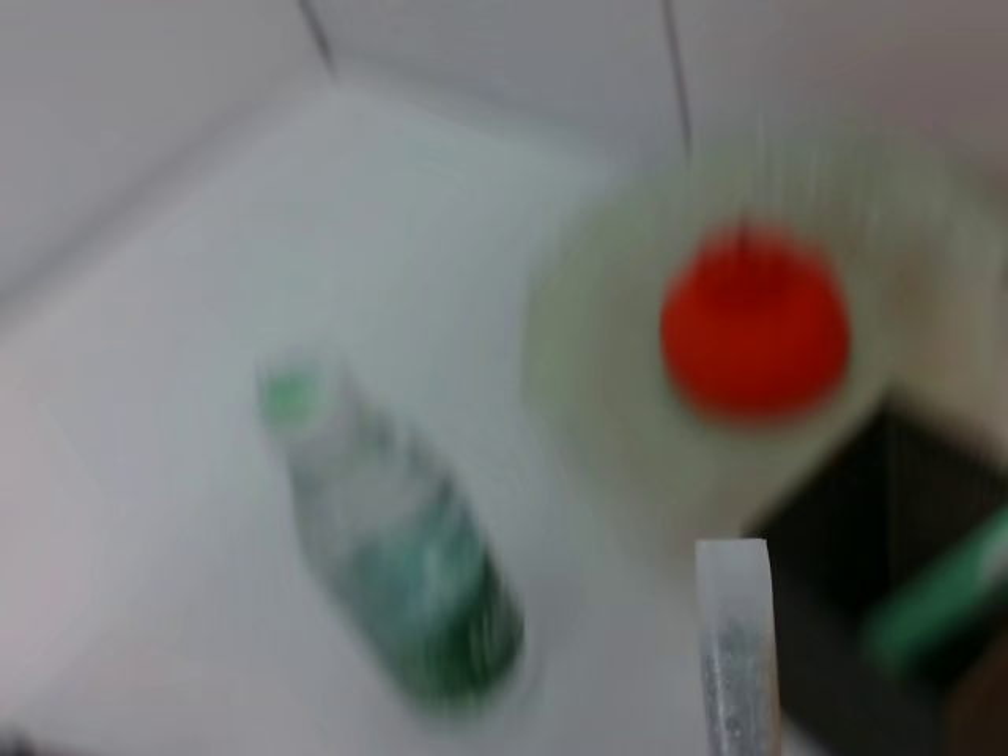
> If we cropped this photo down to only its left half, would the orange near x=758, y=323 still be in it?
no
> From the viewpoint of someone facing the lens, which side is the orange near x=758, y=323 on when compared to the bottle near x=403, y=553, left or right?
left
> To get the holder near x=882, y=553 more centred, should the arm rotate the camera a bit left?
no
